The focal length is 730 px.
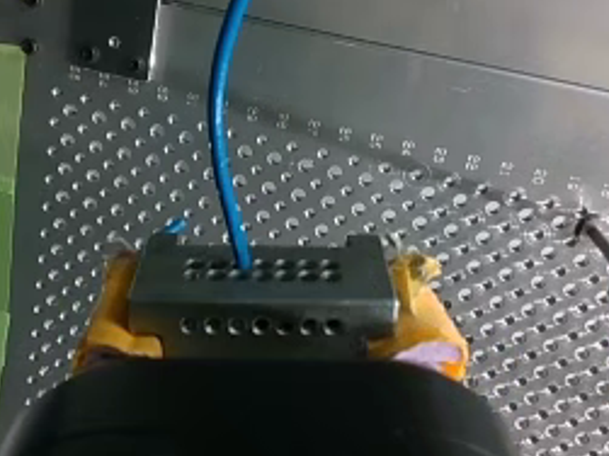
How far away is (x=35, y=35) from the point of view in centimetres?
49.6

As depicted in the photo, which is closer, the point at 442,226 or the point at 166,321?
the point at 166,321

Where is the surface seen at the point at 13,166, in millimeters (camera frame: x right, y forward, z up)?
(-214, 528, 45)

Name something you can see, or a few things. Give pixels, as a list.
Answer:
- blue cable (219,95)
- grey metal connector (258,272)

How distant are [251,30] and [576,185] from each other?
22.7 cm

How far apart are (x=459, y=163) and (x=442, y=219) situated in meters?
0.038

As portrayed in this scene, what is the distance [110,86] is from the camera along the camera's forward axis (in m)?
0.496

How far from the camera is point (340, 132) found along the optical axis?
481mm

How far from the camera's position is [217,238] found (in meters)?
0.518

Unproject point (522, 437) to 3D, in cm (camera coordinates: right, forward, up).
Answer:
(15.4, 52.2, -14.8)

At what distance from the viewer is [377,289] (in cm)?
11.9

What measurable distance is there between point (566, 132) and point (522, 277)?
0.098m

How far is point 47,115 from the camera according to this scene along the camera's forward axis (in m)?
0.511

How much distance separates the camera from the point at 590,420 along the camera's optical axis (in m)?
0.512

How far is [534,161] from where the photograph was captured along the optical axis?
1.537 feet

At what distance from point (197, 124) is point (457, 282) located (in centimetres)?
20.6

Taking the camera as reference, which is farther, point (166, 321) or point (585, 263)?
point (585, 263)
